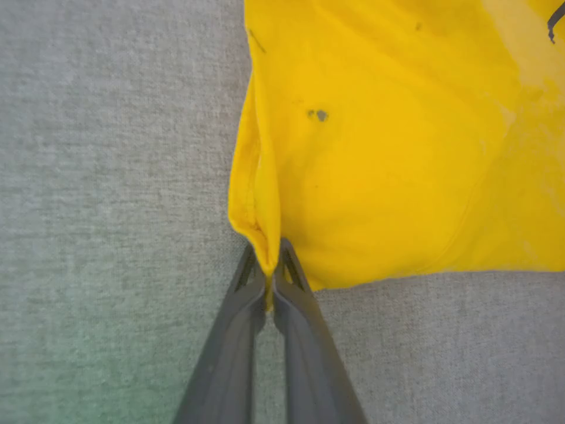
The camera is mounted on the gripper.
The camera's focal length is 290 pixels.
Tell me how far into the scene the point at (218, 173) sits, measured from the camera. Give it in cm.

about 9.8 cm

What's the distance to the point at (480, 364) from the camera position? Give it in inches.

about 5.0 in

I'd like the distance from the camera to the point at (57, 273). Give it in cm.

about 8.1 cm

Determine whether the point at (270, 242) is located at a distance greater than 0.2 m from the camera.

no

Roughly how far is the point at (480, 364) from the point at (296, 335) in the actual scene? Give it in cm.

about 11.0 cm

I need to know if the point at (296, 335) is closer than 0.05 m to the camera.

no

